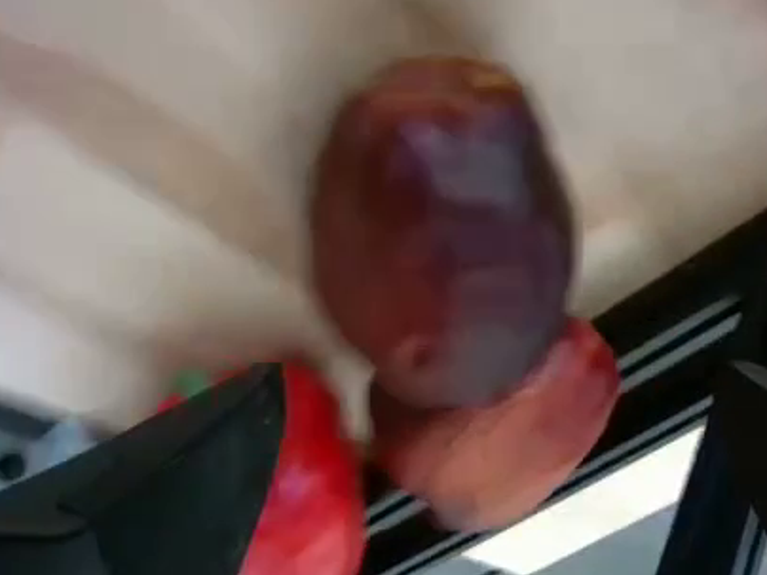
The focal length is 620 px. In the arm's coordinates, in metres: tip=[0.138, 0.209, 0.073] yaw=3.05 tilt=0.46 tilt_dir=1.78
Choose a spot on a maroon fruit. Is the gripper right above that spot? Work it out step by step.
Maroon fruit: pixel (485, 458)
Going straight down, the gripper lands at: (492, 303)
Gap right in the picture ≈ 0.001 m
Gap up in the picture ≈ -0.062 m
Picture right, in the arm's axes = (cos(yaw), sin(yaw)) = (cos(3.05), sin(3.05)) = (-0.996, 0.091)
Picture up, in the arm's axes = (-sin(yaw), cos(yaw)) = (-0.091, -0.996)
Move = gap right · picture right + gap up · picture up = 0.001 · (-0.996, 0.091) + (-0.062) · (-0.091, -0.996) = (0.005, 0.062) m
Goal = tip + move = (0.138, 0.209) + (0.005, 0.062) = (0.143, 0.271) m
Length of the move = √(0.005² + 0.062²) = 0.062 m
Lined up (within 0.02 m)? 0.062 ≥ 0.02, so no
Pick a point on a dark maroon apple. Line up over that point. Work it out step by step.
Dark maroon apple: pixel (437, 205)
Going straight down, the gripper lands at: (492, 303)
Gap right in the picture ≈ -0.010 m
Gap up in the picture ≈ 0.017 m
Picture right, in the arm's axes = (cos(yaw), sin(yaw)) = (cos(3.05), sin(3.05)) = (-0.996, 0.091)
Picture up, in the arm's axes = (-sin(yaw), cos(yaw)) = (-0.091, -0.996)
Move = gap right · picture right + gap up · picture up = -0.010 · (-0.996, 0.091) + 0.017 · (-0.091, -0.996) = (0.008, -0.018) m
Goal = tip + move = (0.138, 0.209) + (0.008, -0.018) = (0.146, 0.191) m
Length of the move = √(0.008² + (-0.018)²) = 0.01970 m
Lined up before the move (within 0.02 m)? 0.01970 < 0.02, so yes
